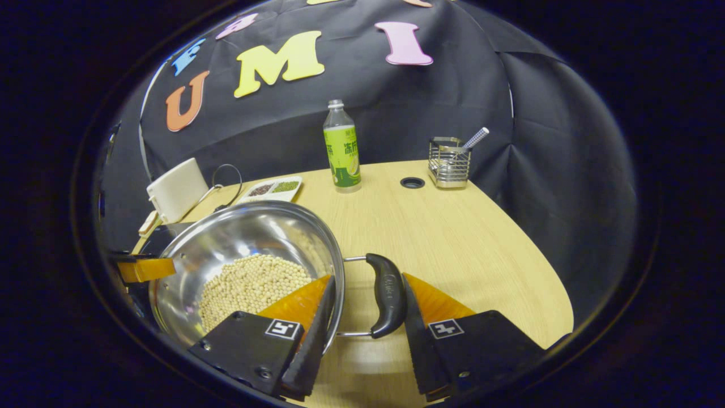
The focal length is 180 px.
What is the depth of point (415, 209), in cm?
31.2
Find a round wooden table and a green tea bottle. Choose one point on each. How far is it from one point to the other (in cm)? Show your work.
Round wooden table: pixel (453, 238), depth ~ 24.0 cm
Green tea bottle: pixel (342, 147), depth ~ 32.6 cm
Offset in the image plane ~ 24.9 cm
Depth offset = 32.6 - 24.0 = 8.6 cm
Total distance = sqrt(offset in the image plane**2 + depth offset**2) = sqrt(24.9**2 + 8.6**2) = 26.3 cm
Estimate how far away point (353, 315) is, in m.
0.160
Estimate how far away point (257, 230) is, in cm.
22.8
